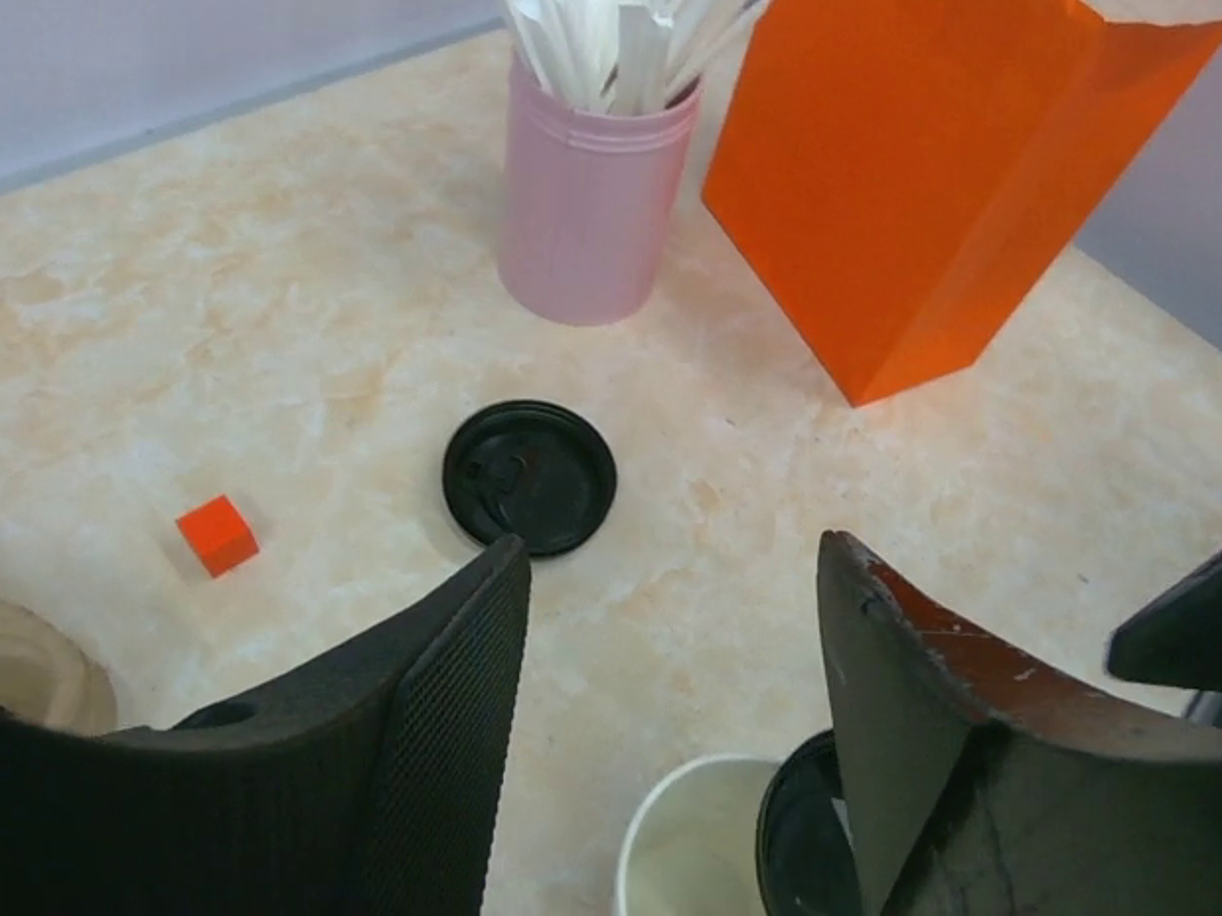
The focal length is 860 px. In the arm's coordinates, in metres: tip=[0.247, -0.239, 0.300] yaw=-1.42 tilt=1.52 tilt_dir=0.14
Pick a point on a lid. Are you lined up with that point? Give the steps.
Lid: at (528, 457)
Going straight down, the gripper lands at: (555, 871)
Offset right in the image: about -0.034 m
Offset up in the image: about 0.202 m
Image right, in the arm's axes = (cos(yaw), sin(yaw)) = (cos(-1.42), sin(-1.42)) = (0.150, -0.989)
Image up, in the arm's axes = (-sin(yaw), cos(yaw)) = (0.989, 0.150)
Move = offset right * image right + offset up * image up = -0.034 * (0.150, -0.989) + 0.202 * (0.989, 0.150) = (0.195, 0.064) m
Target = tip + move = (0.247, -0.239) + (0.195, 0.064) = (0.442, -0.175) m
Length of the move = sqrt(0.195^2 + 0.064^2) = 0.205 m
Lined up (within 0.02 m)? 0.205 >= 0.02, so no
